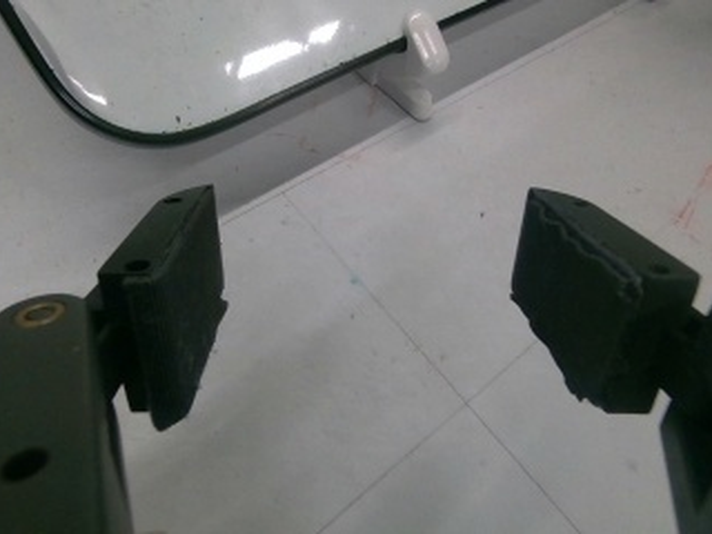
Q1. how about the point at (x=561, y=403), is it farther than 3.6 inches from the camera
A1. Yes.

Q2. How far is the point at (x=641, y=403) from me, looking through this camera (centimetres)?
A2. Approximately 8.3 centimetres.

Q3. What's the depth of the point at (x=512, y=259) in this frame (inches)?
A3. Approximately 6.6 inches.

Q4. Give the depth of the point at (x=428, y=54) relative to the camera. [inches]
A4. Approximately 6.7 inches.

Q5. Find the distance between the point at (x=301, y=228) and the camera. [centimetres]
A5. Approximately 16.4 centimetres.

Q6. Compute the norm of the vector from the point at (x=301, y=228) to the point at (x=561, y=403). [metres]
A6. Approximately 0.097 metres.

